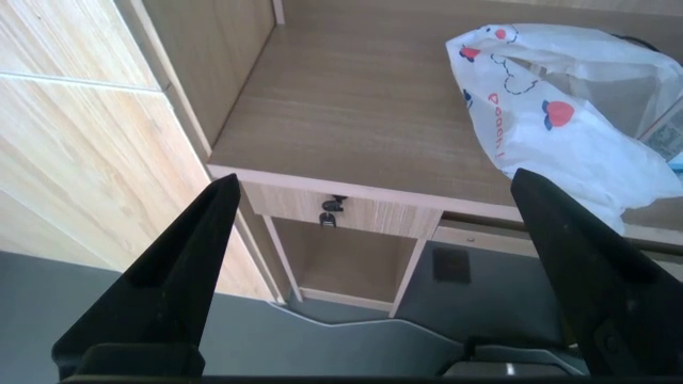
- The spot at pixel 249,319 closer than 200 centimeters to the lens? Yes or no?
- Yes.
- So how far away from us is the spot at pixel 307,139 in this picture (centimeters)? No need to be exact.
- 48 centimeters.
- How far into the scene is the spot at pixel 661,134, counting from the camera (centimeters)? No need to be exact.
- 36 centimeters.
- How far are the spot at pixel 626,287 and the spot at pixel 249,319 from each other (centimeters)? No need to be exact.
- 108 centimeters.
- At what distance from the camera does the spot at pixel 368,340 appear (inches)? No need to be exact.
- 40 inches.
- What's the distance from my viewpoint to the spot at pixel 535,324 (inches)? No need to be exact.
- 40 inches.
